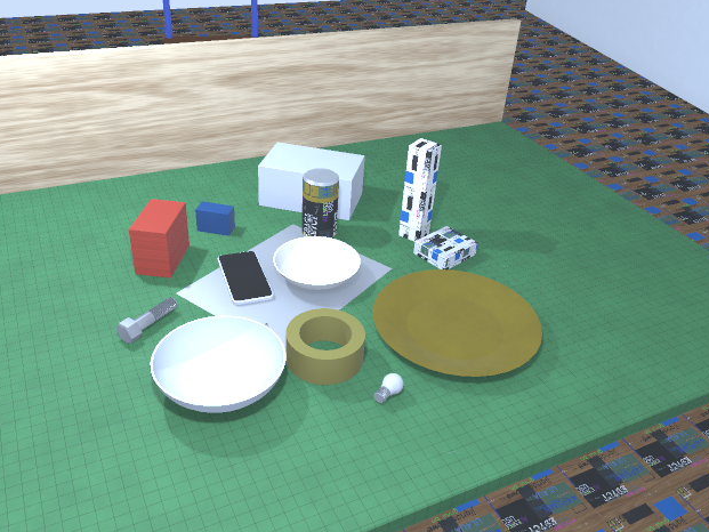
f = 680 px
Query: Give the depth of the box located at <159, 238> relative to the camera. No need to be exact. Tell me briefly.
Result: 43 in, roughly.
Query: Figure out whether point <194, 392> or the plate located at <457, 322> is nearer the camera. Tell me briefly.
Result: It looks like point <194, 392> is nearer.
Query: Which one's nearer, point <329, 139> or point <296, 274>? Tell me briefly.
Result: That's point <296, 274>.
Query: Depth of point <405, 309> from the viewer? No need to be exact. Tell me briefly.
Result: Approximately 43 in.
Query: What's the depth of point <315, 218> in this frame? No need to be exact. Tell me briefly.
Result: 49 in, roughly.
Query: So how far away from us is point <320, 138> in this picture? No need to be exact. Tell me briefly.
Result: About 64 in from the camera.
